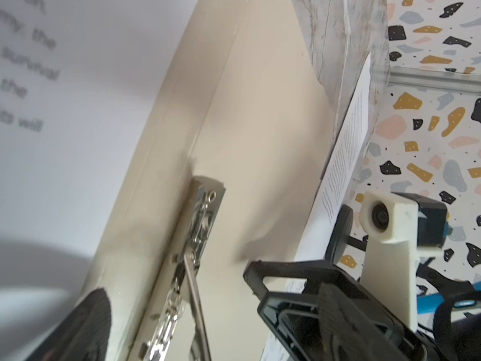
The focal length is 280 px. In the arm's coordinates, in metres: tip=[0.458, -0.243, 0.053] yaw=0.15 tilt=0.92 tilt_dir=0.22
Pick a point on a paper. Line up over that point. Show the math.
Paper: pixel (7, 0)
Going straight down, the gripper lands at: (146, 257)
Offset right in the picture ≈ -0.026 m
Offset up in the picture ≈ 0.086 m
Picture right, in the arm's axes = (cos(yaw), sin(yaw)) = (cos(0.15), sin(0.15)) = (0.989, 0.149)
Picture up, in the arm's axes = (-sin(yaw), cos(yaw)) = (-0.149, 0.989)
Move = offset right · picture right + offset up · picture up = -0.026 · (0.989, 0.149) + 0.086 · (-0.149, 0.989) = (-0.039, 0.081) m
Goal = tip + move = (0.458, -0.243) + (-0.039, 0.081) = (0.419, -0.162) m
Distance to move = √((-0.039)² + 0.081²) = 0.090 m
Already lined up (within 0.02 m)? 0.090 ≥ 0.02, so no
